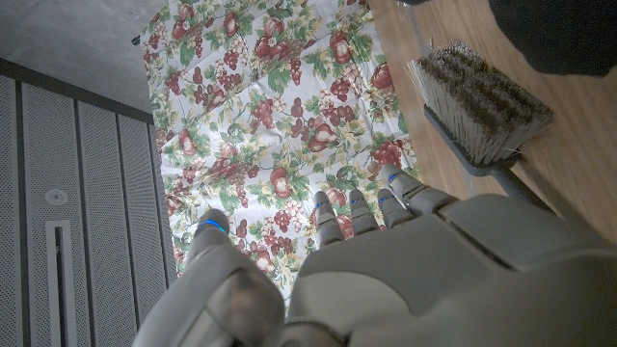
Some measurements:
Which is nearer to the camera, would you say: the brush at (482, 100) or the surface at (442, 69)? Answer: the brush at (482, 100)
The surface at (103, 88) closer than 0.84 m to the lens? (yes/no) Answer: no
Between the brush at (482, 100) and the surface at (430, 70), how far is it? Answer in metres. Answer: around 0.07 m
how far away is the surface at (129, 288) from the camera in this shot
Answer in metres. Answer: around 1.19 m
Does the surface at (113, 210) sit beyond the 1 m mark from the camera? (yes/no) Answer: yes
